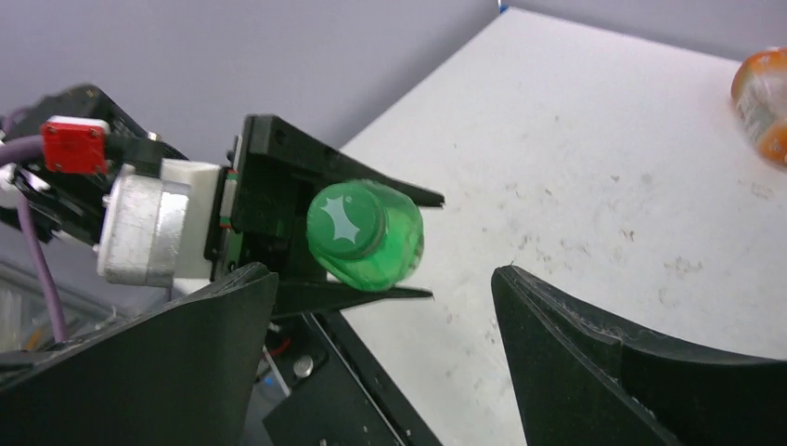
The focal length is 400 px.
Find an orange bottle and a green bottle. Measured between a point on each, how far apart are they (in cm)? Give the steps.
Orange bottle: pixel (761, 76), depth ≈ 50.0 cm
Green bottle: pixel (365, 222), depth ≈ 18.5 cm
Difference across the image ≈ 51.1 cm
Depth difference = 50.0 - 18.5 = 31.5 cm
Total distance = √(difference across the image² + depth difference²) = √(51.1² + 31.5²) = 60.0 cm
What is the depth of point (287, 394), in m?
0.558
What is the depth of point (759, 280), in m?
0.438
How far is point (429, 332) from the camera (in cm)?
53.8
